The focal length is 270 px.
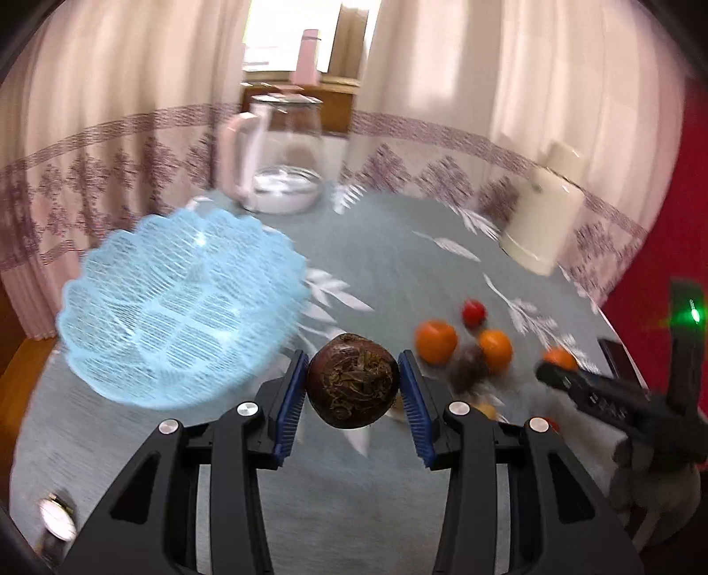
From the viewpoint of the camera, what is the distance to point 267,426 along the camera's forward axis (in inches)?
2.82

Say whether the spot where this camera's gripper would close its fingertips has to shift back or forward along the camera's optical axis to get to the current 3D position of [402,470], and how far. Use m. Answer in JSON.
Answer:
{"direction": "forward", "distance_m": 0.021}

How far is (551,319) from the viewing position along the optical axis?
313mm

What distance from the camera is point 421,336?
22.6 centimetres

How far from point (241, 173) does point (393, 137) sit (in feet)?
1.17

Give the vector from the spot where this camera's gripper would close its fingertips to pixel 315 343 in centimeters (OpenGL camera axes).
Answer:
(-3.1, -1.1, -9.9)

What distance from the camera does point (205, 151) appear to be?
498mm

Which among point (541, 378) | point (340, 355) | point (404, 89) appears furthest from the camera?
point (404, 89)

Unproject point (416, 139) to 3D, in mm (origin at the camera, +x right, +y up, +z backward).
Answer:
(148, 345, -543)

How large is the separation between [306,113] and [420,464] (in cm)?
45.5

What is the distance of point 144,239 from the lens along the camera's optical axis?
0.22 meters

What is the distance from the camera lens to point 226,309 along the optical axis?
234mm

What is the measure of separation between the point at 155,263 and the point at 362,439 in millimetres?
255

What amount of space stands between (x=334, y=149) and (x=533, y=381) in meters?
0.60

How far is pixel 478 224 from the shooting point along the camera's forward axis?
52.2 cm

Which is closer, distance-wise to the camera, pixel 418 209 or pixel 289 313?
pixel 289 313

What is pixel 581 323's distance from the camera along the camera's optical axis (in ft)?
1.04

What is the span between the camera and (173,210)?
1.854ft

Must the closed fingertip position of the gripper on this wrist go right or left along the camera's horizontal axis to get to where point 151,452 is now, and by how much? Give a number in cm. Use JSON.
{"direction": "left", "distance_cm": 5.4}

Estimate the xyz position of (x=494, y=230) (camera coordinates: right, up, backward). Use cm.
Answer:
(30.9, 12.9, -52.6)

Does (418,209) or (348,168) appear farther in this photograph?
(348,168)

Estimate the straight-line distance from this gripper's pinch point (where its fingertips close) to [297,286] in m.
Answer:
0.10

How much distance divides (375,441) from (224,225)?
24.4cm

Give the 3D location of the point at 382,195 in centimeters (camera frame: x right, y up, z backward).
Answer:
(6.3, 19.3, -53.5)

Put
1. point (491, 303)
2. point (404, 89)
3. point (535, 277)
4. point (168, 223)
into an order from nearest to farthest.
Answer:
point (168, 223), point (491, 303), point (535, 277), point (404, 89)

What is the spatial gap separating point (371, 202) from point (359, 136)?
6.22 inches

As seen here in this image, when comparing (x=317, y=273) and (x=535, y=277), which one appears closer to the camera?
(x=317, y=273)
